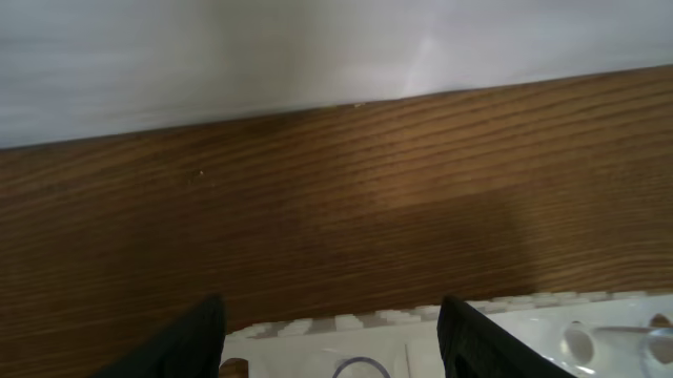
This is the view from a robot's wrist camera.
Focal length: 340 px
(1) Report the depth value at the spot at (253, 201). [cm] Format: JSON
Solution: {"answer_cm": 22.2}
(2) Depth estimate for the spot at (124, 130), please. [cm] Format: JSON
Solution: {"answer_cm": 23.3}
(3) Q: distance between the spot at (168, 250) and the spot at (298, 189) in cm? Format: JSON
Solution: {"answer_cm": 8.9}
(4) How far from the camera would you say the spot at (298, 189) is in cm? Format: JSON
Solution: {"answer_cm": 22.5}
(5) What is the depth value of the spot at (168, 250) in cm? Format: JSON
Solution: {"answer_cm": 21.2}
